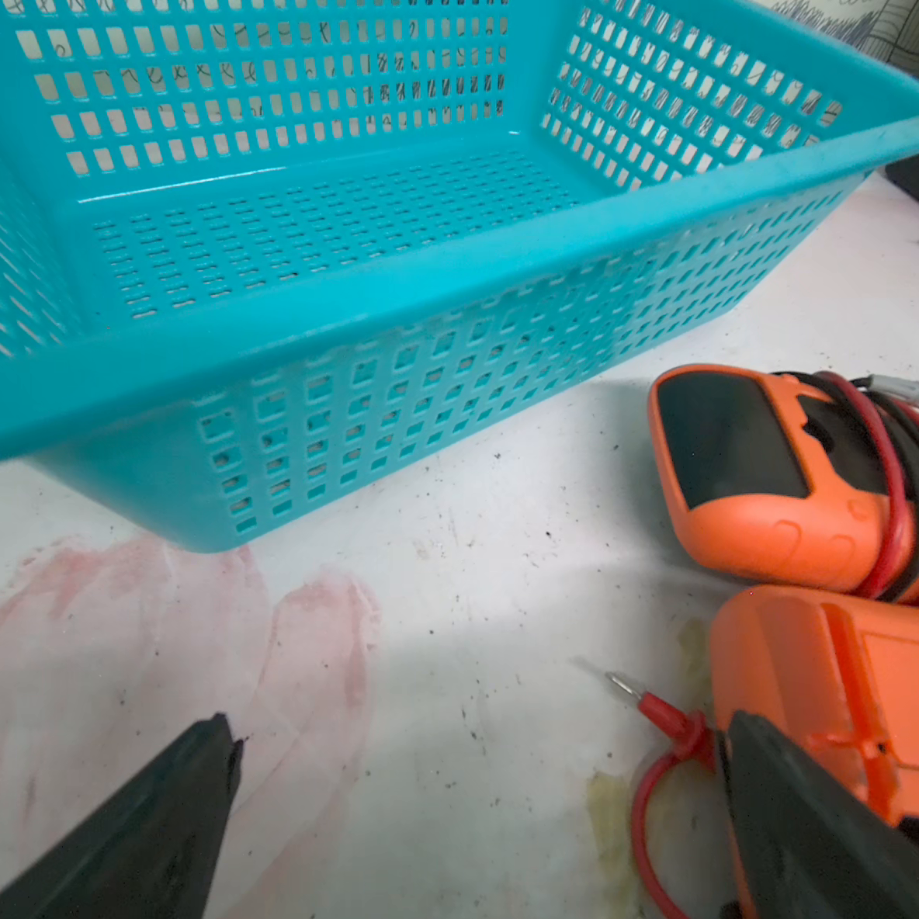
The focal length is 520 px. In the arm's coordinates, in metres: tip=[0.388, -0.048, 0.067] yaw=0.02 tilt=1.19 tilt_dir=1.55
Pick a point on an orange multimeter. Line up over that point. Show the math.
Orange multimeter: at (771, 473)
Going straight down, the gripper lands at: (457, 807)
Offset right in the image: about 0.089 m
Offset up in the image: about 0.074 m
Image right, in the arm's axes = (cos(yaw), sin(yaw)) = (cos(0.02), sin(0.02)) = (1.000, 0.020)
Image up, in the arm's axes = (-sin(yaw), cos(yaw)) = (-0.020, 1.000)
Move = offset right * image right + offset up * image up = 0.089 * (1.000, 0.020) + 0.074 * (-0.020, 1.000) = (0.088, 0.076) m
Target = tip + move = (0.388, -0.048) + (0.088, 0.076) = (0.476, 0.028) m
Distance to move = sqrt(0.088^2 + 0.076^2) = 0.116 m
Lined up before moving (within 0.02 m)? 0.116 >= 0.02, so no
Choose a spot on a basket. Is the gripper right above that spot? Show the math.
Basket: at (202, 250)
Going straight down, the gripper lands at: (457, 807)
Offset right in the image: about -0.125 m
Offset up in the image: about 0.201 m
Image right, in the arm's axes = (cos(yaw), sin(yaw)) = (cos(0.02), sin(0.02)) = (1.000, 0.020)
Image up, in the arm's axes = (-sin(yaw), cos(yaw)) = (-0.020, 1.000)
Move = offset right * image right + offset up * image up = -0.125 * (1.000, 0.020) + 0.201 * (-0.020, 1.000) = (-0.129, 0.199) m
Target = tip + move = (0.388, -0.048) + (-0.129, 0.199) = (0.259, 0.151) m
Distance to move = sqrt((-0.129)^2 + 0.199^2) = 0.237 m
Lined up (within 0.02 m)? 0.237 >= 0.02, so no
